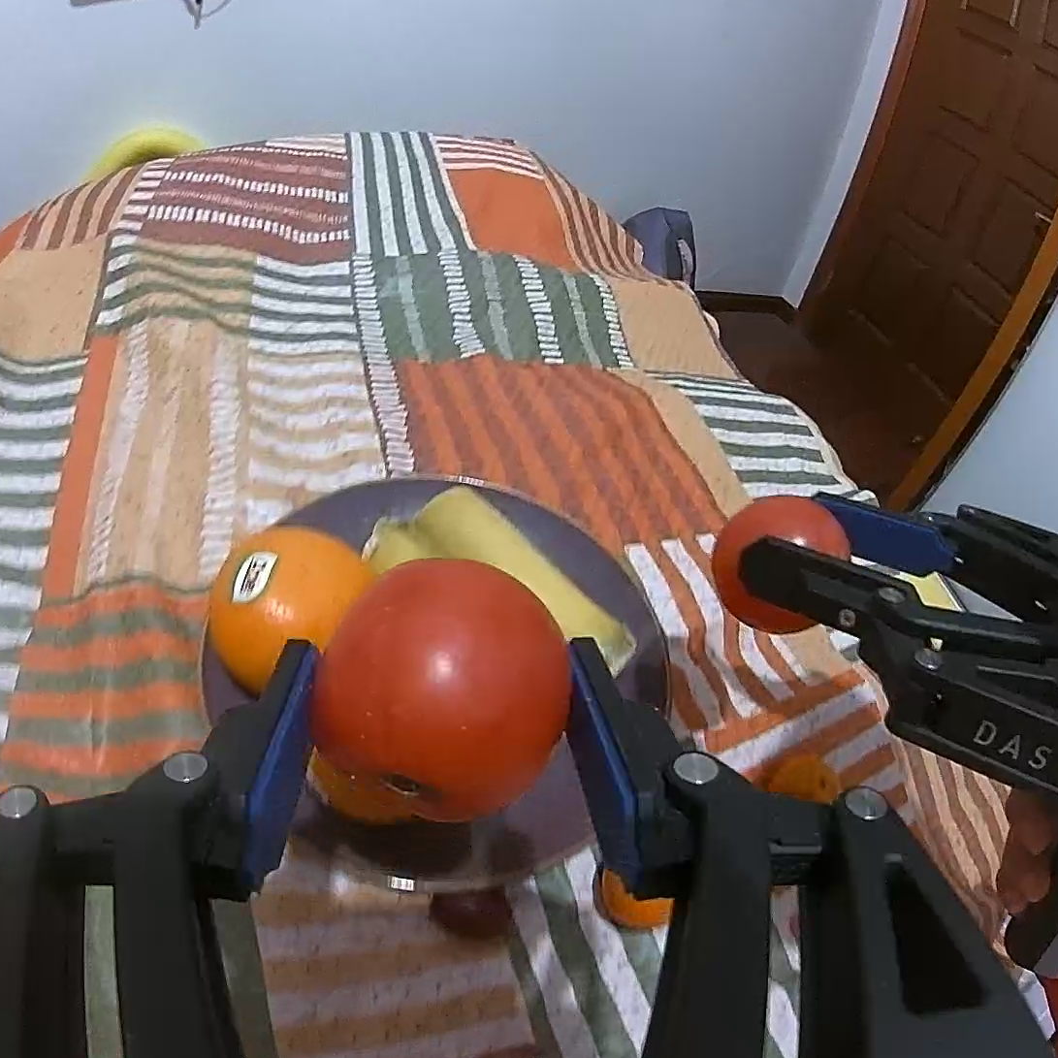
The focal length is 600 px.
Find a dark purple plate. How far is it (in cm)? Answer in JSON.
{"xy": [536, 832], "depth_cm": 18.7}
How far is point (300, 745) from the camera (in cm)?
9.3
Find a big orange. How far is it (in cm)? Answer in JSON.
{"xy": [288, 582], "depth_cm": 19.9}
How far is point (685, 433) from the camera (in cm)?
36.8
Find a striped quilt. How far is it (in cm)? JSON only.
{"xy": [191, 346], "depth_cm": 32.8}
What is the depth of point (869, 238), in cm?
149.9
